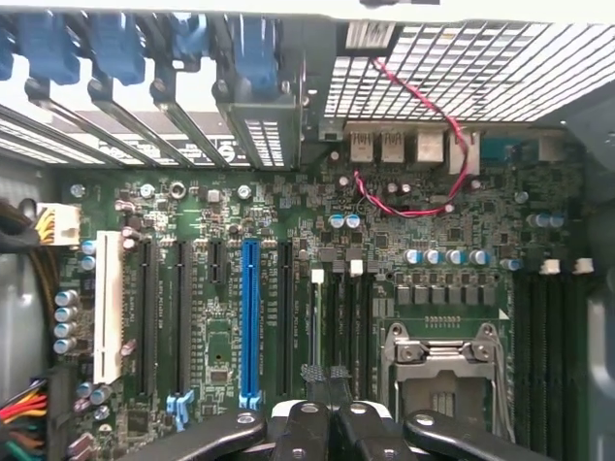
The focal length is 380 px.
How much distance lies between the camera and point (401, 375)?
0.725 ft

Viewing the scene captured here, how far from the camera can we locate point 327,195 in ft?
0.763

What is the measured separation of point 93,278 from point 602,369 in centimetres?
30.9

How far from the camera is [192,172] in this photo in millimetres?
231

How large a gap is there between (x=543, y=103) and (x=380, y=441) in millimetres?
167

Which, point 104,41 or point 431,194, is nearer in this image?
point 104,41

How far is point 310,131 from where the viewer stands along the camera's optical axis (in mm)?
212

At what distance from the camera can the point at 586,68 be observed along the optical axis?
0.139 metres

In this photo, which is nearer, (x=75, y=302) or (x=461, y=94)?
(x=461, y=94)

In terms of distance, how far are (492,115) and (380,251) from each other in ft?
0.311

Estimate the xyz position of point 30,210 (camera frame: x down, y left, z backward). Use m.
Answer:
(-0.011, 0.154, -0.211)

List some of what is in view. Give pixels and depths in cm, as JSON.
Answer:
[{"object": "small white latch", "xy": [318, 275], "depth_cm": 20.8}, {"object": "square metal processor socket", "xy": [443, 371], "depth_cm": 22.6}]

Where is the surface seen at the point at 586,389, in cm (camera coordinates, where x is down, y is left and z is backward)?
(9.8, -17.1, -23.1)

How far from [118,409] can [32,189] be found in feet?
0.448

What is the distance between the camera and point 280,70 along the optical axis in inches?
4.78

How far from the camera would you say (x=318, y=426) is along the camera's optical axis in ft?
0.288

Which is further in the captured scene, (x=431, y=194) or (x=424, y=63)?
(x=431, y=194)

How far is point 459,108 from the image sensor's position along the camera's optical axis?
180 mm
